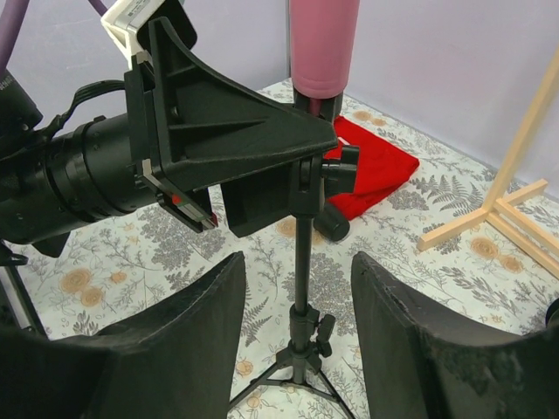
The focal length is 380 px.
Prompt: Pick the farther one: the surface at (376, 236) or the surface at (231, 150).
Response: The surface at (376, 236), by depth.

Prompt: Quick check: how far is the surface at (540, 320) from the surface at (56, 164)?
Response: Approximately 53.3 centimetres.

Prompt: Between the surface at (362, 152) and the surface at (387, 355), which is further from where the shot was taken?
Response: Looks like the surface at (362, 152).

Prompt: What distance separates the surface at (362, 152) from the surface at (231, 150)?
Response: Close to 51.5 centimetres.

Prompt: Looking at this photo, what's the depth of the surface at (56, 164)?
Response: It's 21.1 centimetres away.

